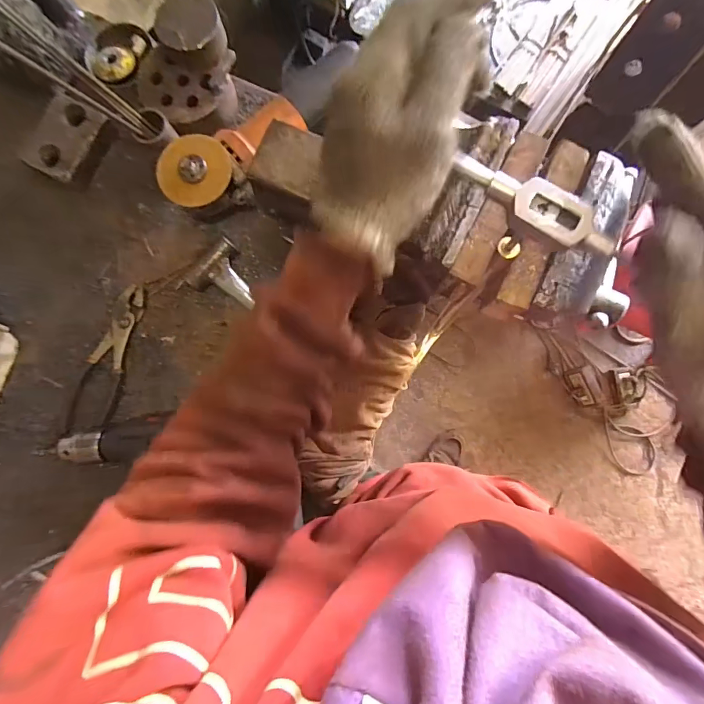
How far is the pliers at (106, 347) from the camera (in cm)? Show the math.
Edge pixels: (126, 288), (71, 434)
Physical size across the line of sight ≈ 19.4 cm
Size in the image = sqrt((126 - 71)^2 + (434 - 288)^2) = 156 px
Focal length ≈ 410 px
Distance from the camera = focal length * physical size / size in the image = 410 * 19.4 / 156 = 51.0 cm
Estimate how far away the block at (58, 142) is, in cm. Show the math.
Edge pixels: (84, 104), (41, 173)
Physical size across the line of sight ≈ 10.3 cm
Size in the image = sqrt((84 - 41)^2 + (173 - 104)^2) = 81 px
Distance from the camera = focal length * physical size / size in the image = 410 * 10.3 / 81 = 52.1 cm
